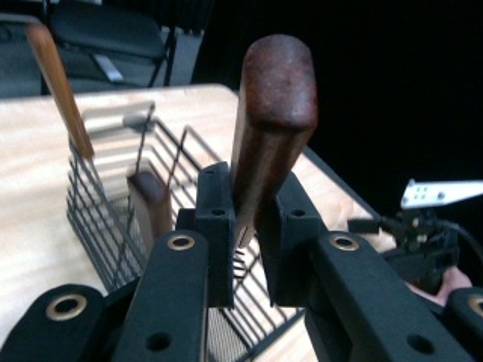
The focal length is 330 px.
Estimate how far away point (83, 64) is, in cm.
173.4
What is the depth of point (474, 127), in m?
0.78
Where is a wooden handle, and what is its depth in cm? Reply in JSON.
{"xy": [38, 33], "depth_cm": 17.8}
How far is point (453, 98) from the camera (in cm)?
80.5
